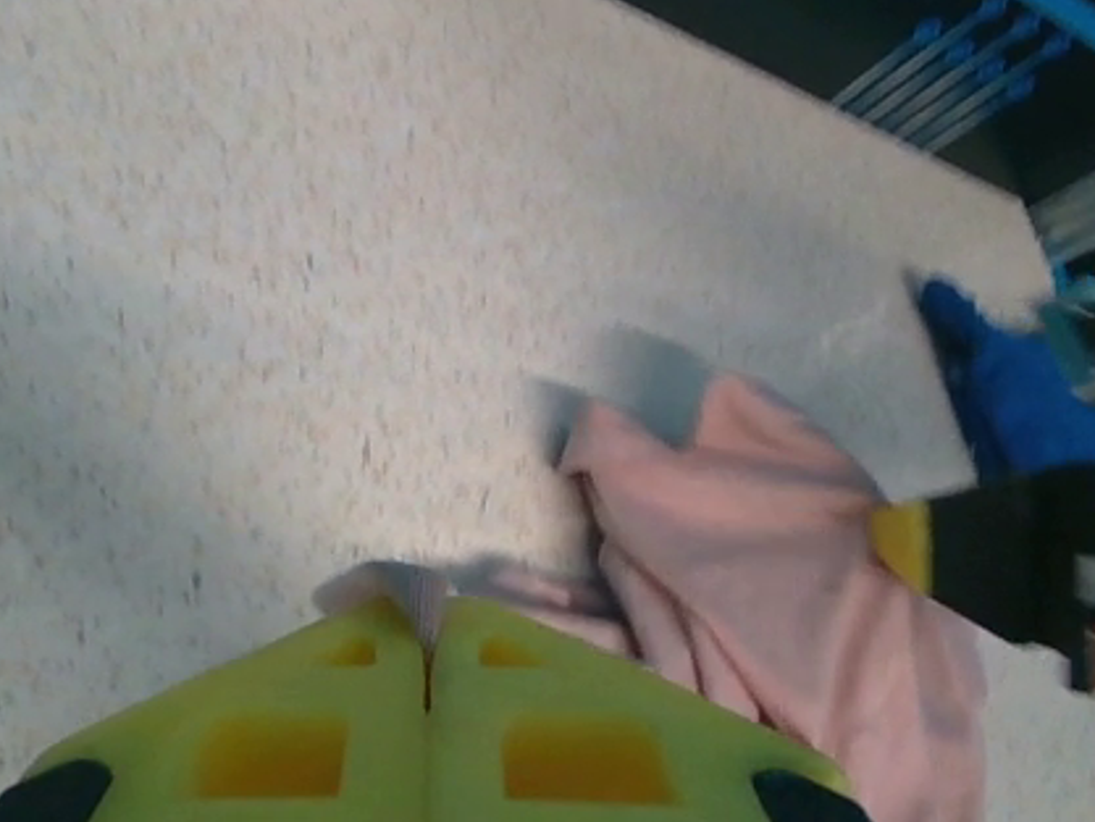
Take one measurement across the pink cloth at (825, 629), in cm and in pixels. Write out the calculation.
Physical size ≈ 22.0 cm
Opposite edges: (568, 446), (981, 740)
Apparent size = √((981 - 568)² + (740 - 446)²) = 507 px
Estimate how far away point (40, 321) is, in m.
0.35
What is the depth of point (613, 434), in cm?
44.0
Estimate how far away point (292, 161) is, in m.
0.44
